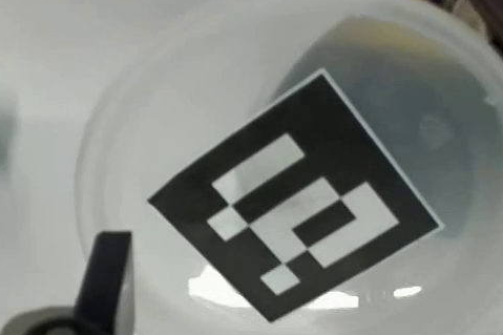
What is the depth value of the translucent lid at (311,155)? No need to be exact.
0.20 m
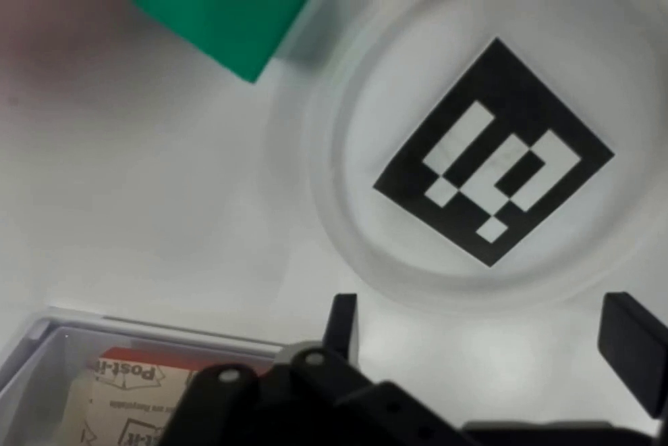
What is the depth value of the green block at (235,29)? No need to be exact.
0.10 m
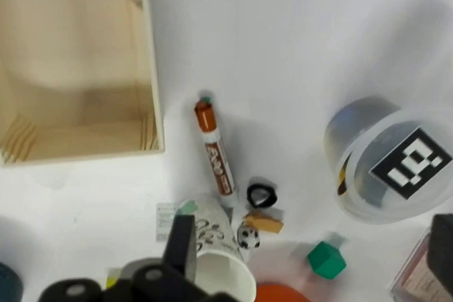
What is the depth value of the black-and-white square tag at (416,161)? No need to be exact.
0.40 m
